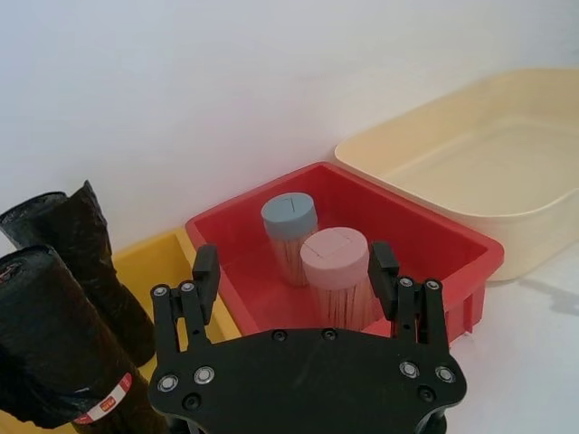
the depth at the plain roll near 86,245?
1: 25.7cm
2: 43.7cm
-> 1
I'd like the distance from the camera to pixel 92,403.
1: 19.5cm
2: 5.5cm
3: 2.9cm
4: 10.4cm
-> 1
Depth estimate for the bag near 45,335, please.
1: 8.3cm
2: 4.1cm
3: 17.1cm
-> 3
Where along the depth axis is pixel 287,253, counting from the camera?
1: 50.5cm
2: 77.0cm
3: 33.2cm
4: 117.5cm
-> 3
